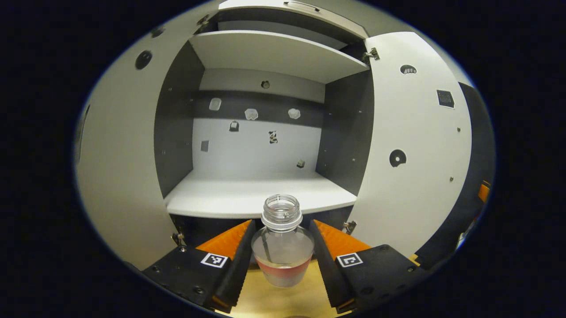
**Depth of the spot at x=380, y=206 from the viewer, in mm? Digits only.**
252

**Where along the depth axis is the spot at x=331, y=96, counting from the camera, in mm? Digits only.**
471

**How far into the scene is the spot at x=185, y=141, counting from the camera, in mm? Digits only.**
351

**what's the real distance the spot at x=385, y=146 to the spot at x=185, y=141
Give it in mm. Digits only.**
535

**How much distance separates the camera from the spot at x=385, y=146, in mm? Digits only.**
258

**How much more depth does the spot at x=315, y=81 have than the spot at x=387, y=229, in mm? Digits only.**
273

